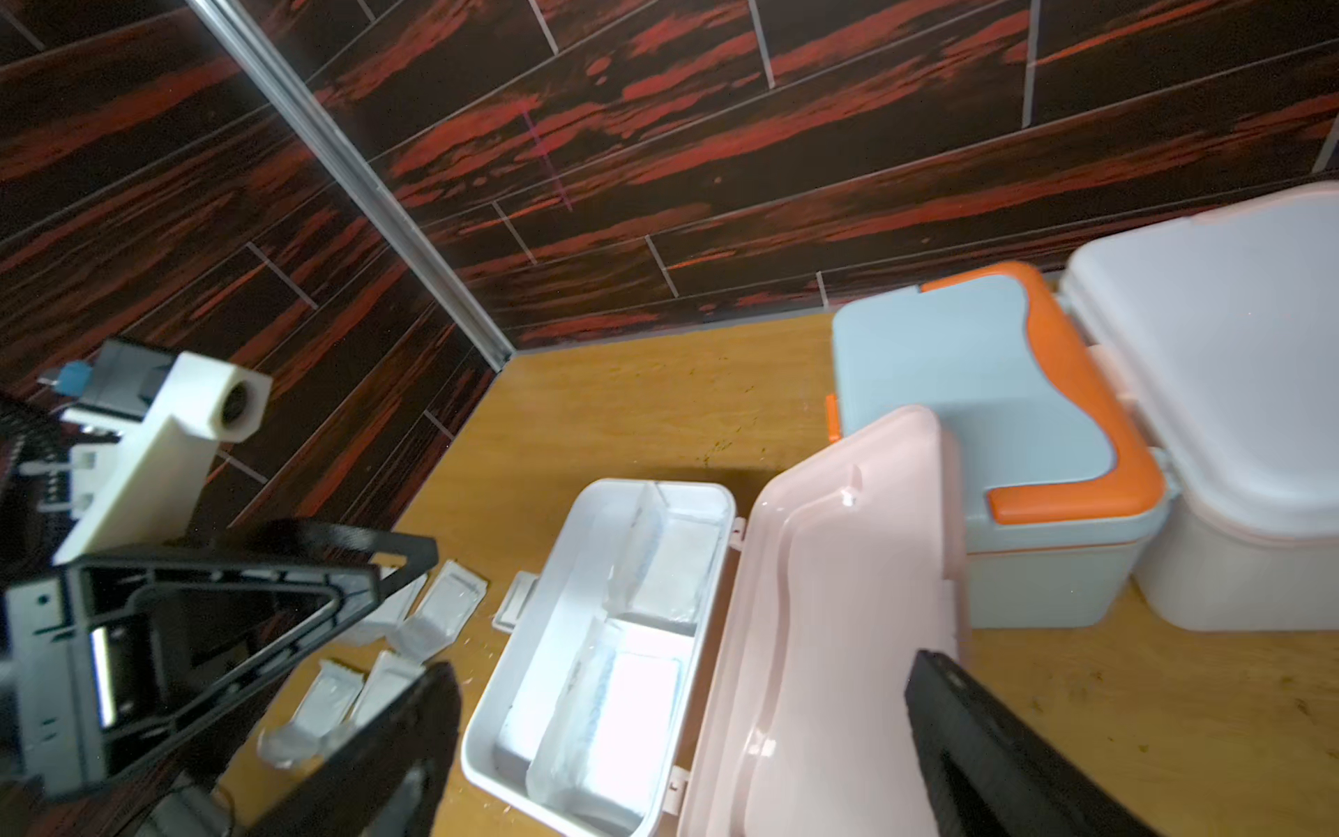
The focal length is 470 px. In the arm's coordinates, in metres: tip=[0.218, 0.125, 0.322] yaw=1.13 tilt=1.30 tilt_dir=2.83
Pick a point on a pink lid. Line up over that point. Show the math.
Pink lid: at (848, 585)
Where the gripper would land: (833, 821)
Gap right in the image ~ 0.030 m
Gap up in the image ~ 0.094 m
Image right, in the arm's axes = (cos(yaw), sin(yaw)) = (cos(1.13), sin(1.13)) = (0.427, 0.904)
Image up, in the arm's axes = (-sin(yaw), cos(yaw)) = (-0.904, 0.427)
Move = gap right * image right + gap up * image up = 0.030 * (0.427, 0.904) + 0.094 * (-0.904, 0.427) = (-0.072, 0.067) m
Target = tip + move = (0.218, 0.125) + (-0.072, 0.067) = (0.146, 0.192) m
Distance to move = sqrt((-0.072)**2 + 0.067**2) = 0.098 m
Lined up before moving (within 0.02 m)? 0.098 >= 0.02, so no
